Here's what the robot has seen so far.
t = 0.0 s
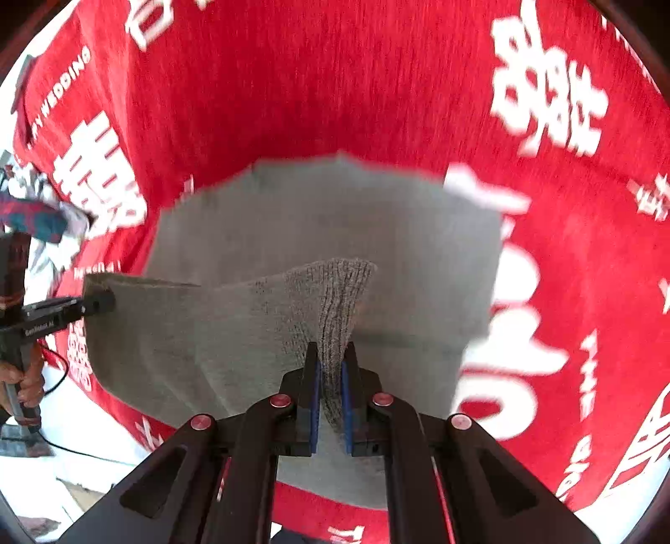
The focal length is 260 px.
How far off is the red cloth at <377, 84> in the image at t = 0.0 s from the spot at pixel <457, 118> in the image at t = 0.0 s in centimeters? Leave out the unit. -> 9.1
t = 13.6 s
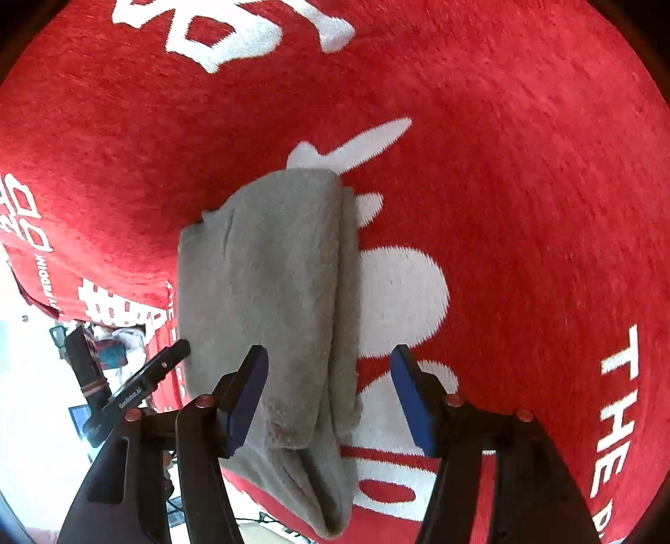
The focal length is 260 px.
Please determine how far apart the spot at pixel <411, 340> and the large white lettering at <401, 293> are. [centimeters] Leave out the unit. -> 2.5
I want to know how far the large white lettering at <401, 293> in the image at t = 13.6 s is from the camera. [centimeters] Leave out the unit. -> 13.3
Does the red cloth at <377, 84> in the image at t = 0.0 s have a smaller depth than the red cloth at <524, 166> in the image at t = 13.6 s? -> no
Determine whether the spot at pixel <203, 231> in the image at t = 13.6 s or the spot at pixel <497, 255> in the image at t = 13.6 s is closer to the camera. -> spot at pixel <497, 255> in the image at t = 13.6 s
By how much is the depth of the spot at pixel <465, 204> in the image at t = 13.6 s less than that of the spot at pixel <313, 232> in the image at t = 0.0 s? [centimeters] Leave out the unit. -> 15.5
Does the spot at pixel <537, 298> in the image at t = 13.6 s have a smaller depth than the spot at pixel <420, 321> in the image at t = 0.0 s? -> yes
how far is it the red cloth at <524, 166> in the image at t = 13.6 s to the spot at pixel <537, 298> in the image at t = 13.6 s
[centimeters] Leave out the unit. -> 6.3
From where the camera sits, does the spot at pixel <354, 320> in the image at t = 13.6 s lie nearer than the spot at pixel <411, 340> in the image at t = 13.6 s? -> no
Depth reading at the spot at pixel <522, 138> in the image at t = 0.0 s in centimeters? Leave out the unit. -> 19.9
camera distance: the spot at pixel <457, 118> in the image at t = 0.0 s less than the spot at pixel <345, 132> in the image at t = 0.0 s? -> yes
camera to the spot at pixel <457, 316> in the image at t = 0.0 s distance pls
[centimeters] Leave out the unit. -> 21.2
